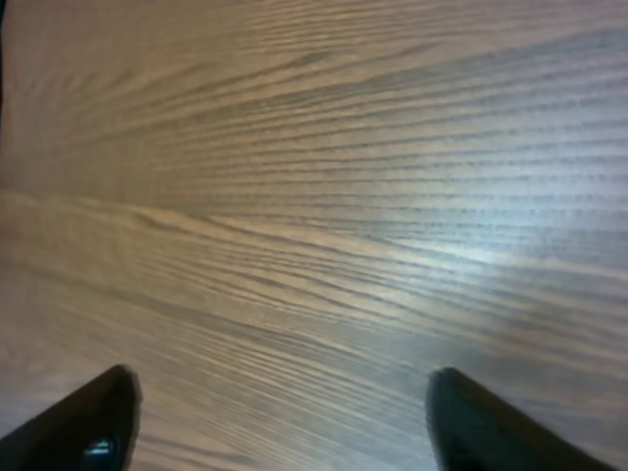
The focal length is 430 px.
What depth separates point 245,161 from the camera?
309mm

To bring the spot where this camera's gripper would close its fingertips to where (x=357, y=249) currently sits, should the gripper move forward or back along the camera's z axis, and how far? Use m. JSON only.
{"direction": "forward", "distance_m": 0.176}

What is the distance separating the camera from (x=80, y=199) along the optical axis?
380 mm

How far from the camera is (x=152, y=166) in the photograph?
34.6 cm

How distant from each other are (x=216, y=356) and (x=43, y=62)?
356 millimetres

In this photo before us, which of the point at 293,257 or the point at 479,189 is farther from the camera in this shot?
the point at 293,257

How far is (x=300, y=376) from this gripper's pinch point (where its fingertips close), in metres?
0.196

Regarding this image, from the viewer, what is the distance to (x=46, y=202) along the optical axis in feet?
1.316

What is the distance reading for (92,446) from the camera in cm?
7.3

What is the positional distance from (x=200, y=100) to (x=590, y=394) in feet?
1.025

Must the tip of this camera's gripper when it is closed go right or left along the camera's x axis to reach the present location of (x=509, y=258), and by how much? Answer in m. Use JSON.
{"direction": "right", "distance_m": 0.112}

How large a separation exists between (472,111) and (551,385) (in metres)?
0.152

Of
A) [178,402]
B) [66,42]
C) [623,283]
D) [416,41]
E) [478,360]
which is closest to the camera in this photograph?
[623,283]

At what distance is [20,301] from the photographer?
410mm

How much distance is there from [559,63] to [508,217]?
85 millimetres

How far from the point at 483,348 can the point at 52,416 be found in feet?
0.729

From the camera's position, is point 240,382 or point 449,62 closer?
point 449,62

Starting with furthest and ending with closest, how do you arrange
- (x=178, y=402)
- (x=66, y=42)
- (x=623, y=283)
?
1. (x=66, y=42)
2. (x=178, y=402)
3. (x=623, y=283)

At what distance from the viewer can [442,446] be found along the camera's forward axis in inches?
3.53

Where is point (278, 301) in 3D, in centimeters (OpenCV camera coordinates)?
(-2.5, 4.5, 29.2)

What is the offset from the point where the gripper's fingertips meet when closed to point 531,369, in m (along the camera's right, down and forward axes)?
(0.120, 0.035, 0.134)

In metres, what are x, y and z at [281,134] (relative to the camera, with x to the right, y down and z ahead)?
(-0.023, -0.071, 0.298)

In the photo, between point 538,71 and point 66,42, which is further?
point 66,42

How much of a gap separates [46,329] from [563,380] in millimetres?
419

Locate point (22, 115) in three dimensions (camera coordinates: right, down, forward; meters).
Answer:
(-0.310, -0.127, 0.426)

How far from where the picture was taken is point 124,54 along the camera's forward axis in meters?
0.367

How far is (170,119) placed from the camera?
34.0 cm
